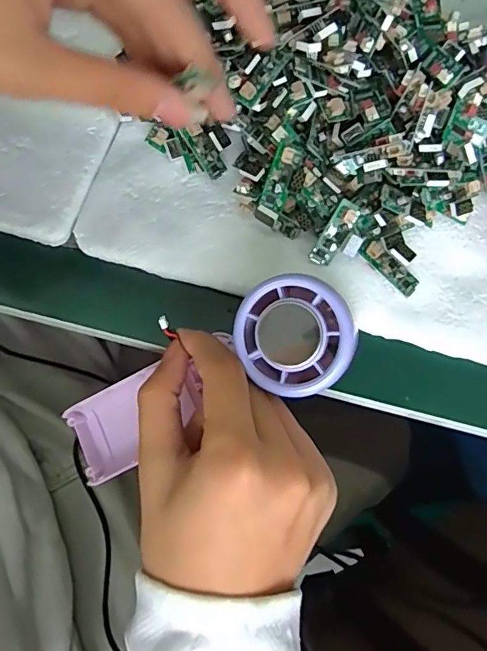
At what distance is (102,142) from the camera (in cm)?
30.0

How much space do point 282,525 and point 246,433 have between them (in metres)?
0.039

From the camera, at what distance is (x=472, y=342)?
0.276 meters

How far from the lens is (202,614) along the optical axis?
208 mm

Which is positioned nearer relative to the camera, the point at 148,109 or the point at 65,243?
the point at 148,109

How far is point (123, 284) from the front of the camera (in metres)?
0.329

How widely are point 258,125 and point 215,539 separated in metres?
0.223

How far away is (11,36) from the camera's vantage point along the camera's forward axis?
152mm

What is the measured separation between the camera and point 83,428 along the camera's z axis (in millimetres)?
287

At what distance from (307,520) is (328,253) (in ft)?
0.458

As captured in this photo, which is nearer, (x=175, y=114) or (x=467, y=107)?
(x=175, y=114)

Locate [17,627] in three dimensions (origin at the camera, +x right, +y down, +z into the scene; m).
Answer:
(-0.133, 0.175, 0.323)

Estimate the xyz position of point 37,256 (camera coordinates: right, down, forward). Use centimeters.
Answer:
(-13.1, -4.5, 31.5)

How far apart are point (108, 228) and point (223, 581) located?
0.629 feet

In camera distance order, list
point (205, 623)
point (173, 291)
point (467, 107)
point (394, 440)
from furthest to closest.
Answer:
point (394, 440), point (173, 291), point (467, 107), point (205, 623)

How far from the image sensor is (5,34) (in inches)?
5.94

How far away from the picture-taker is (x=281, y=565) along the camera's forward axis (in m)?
0.215

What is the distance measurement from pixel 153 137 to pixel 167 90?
0.112 meters

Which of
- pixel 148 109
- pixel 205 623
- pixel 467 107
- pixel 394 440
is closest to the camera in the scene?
pixel 148 109

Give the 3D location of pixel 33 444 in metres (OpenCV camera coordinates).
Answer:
(-0.162, 0.090, 0.406)

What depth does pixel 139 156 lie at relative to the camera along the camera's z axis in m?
0.298

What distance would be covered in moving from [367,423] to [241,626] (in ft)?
1.222
